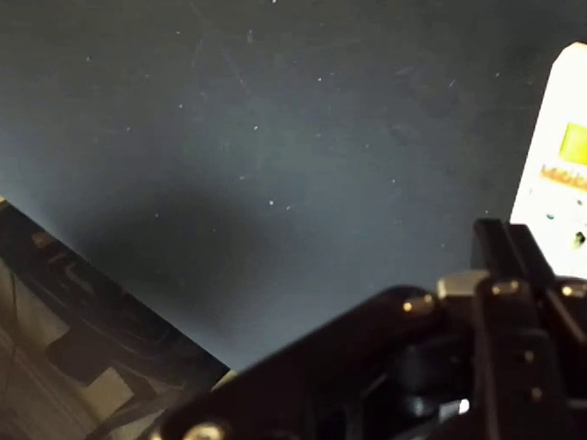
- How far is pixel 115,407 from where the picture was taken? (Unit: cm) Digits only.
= 84
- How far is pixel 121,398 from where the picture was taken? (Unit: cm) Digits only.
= 86
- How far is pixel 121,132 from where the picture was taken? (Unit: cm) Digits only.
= 56
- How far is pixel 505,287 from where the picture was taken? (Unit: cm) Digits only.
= 12
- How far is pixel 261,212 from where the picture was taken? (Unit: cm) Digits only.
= 51
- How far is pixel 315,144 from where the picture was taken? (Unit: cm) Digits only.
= 44
